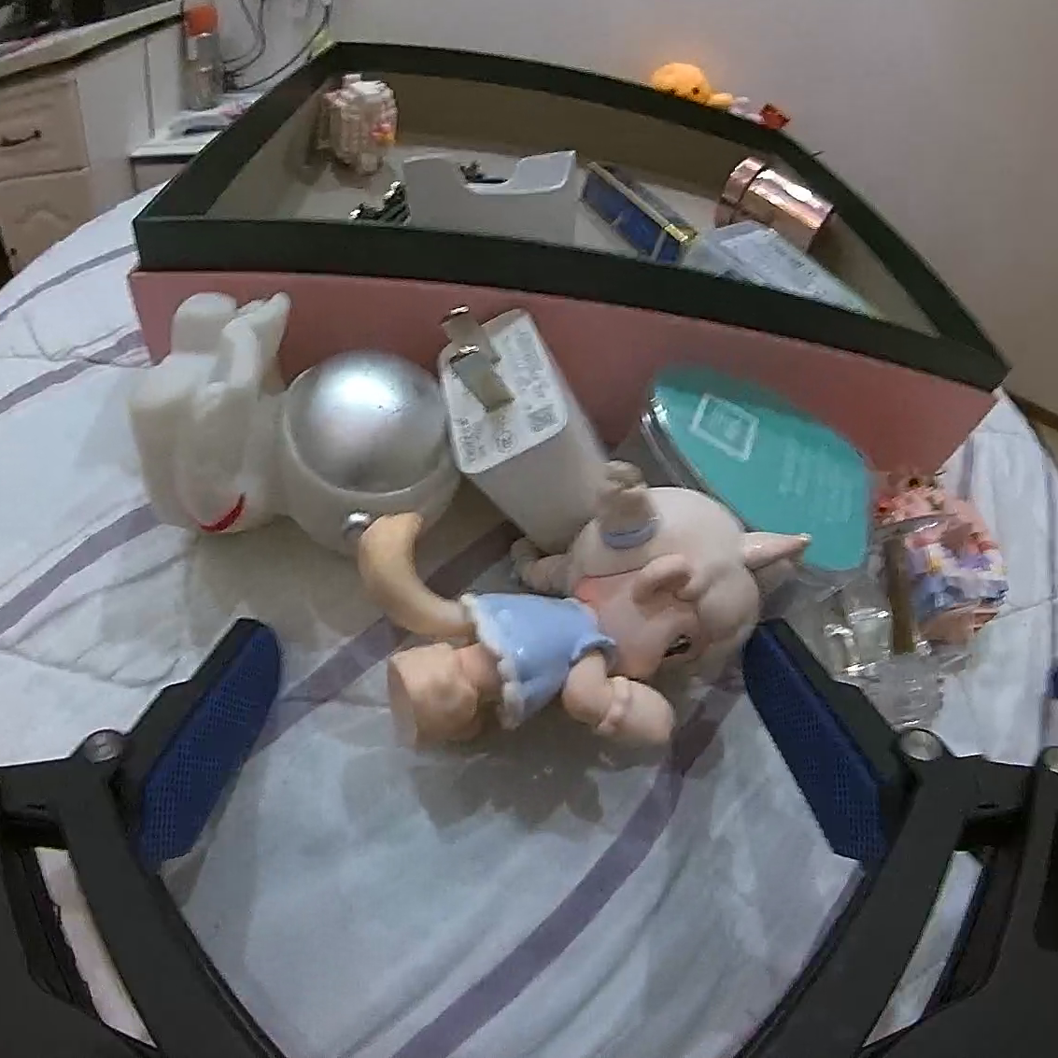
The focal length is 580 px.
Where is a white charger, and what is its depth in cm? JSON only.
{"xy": [522, 437], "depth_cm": 10.5}
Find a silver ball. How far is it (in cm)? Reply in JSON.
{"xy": [367, 420], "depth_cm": 11.0}
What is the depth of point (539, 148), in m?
0.305
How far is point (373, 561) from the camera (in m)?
0.093
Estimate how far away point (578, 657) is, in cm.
9.1
